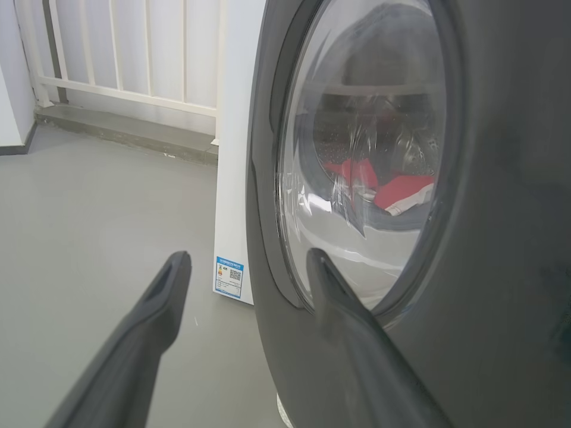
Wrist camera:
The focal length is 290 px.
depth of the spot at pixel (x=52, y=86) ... 1252 mm
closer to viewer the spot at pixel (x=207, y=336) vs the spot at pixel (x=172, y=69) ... the spot at pixel (x=207, y=336)
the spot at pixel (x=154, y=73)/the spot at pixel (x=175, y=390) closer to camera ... the spot at pixel (x=175, y=390)
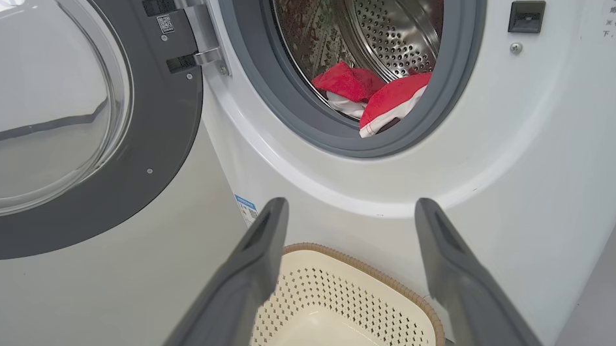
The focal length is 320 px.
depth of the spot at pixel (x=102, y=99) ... 433 mm
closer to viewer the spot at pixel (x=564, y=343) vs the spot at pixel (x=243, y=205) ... the spot at pixel (x=564, y=343)
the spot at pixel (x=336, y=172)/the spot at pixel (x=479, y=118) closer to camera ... the spot at pixel (x=479, y=118)
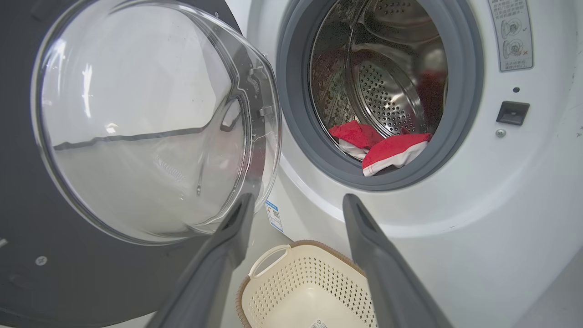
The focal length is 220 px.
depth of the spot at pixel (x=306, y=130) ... 492 mm
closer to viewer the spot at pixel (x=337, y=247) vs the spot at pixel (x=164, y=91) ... the spot at pixel (x=164, y=91)
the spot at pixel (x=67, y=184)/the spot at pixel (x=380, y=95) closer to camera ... the spot at pixel (x=67, y=184)
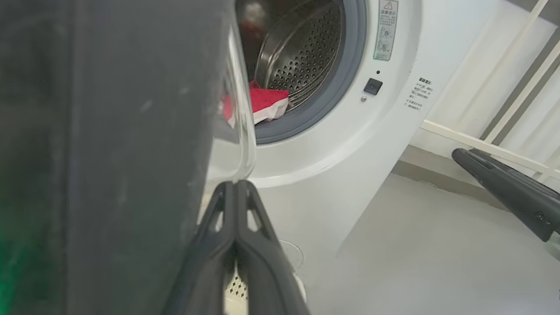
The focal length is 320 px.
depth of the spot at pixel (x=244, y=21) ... 752 mm
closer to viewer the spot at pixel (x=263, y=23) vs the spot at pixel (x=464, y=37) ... the spot at pixel (x=464, y=37)
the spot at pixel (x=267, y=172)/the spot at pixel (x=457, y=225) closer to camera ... the spot at pixel (x=267, y=172)
